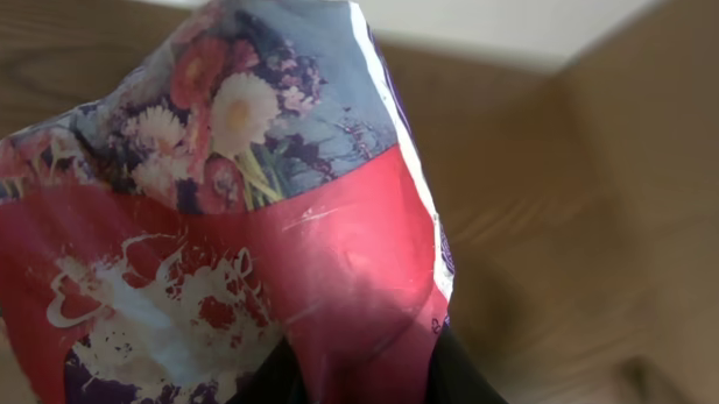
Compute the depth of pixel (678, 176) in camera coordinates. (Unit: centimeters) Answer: about 74.7 centimeters
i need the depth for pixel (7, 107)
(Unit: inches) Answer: about 12.8 inches
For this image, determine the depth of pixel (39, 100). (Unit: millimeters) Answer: about 340 millimeters
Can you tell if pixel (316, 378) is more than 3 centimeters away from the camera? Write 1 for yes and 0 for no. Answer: 1
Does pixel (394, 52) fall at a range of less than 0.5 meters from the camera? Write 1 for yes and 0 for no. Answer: 0
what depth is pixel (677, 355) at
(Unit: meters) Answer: about 0.750 meters
